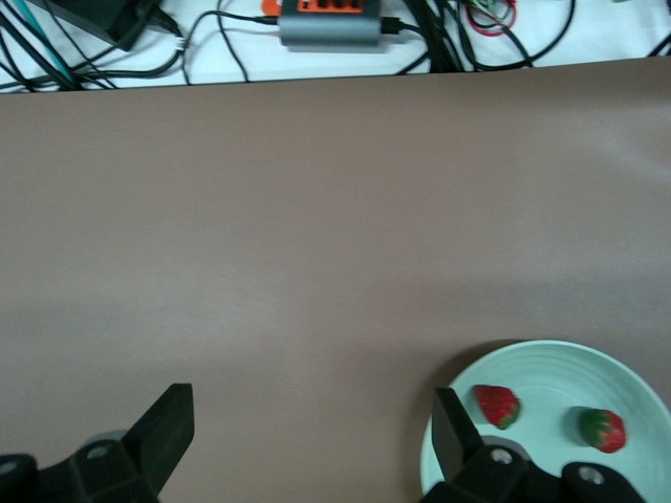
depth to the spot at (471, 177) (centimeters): 36
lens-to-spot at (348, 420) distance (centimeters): 34
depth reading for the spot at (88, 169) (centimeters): 38
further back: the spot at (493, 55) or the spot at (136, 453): spot at (493, 55)
